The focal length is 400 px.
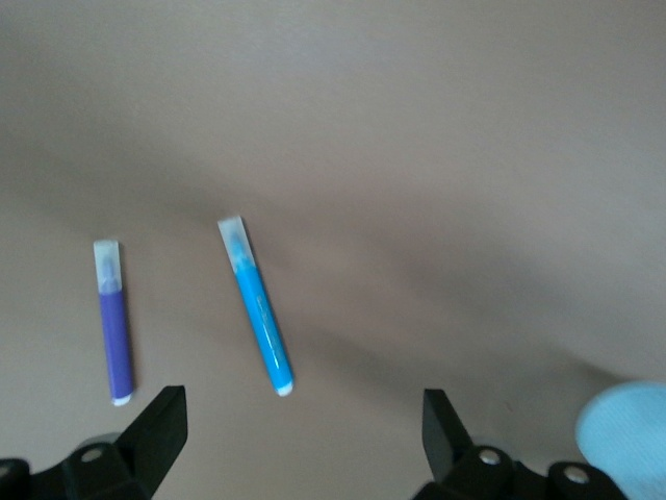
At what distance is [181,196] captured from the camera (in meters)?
0.266

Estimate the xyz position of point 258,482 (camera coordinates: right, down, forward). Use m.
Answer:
(-0.065, 0.195, 0.338)

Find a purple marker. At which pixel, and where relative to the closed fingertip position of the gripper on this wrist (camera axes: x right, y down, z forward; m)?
(114, 333), offset (-0.151, 0.000, 0.129)

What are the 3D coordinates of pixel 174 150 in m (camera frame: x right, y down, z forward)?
(-0.103, -0.065, 0.257)

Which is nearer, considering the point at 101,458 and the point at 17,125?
the point at 101,458

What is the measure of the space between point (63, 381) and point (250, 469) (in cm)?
16.9

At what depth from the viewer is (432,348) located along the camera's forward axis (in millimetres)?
281

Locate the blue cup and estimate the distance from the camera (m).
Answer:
(624, 427), 0.280 m

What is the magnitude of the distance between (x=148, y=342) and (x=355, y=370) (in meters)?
0.158

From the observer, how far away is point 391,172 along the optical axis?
0.247m

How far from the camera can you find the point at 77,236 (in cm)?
28.4

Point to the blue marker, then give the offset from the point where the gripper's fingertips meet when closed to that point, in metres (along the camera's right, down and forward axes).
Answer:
(258, 308), offset (-0.042, -0.021, 0.112)

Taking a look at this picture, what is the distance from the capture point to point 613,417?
27.9 centimetres

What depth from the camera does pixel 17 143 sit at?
26.7 centimetres

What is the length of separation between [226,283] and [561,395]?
249 mm

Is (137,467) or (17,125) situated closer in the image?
(137,467)

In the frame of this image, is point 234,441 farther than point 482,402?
Yes

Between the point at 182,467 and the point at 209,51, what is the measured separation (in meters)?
0.325

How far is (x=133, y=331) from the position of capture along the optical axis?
11.94 inches

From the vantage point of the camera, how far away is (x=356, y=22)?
0.734 ft
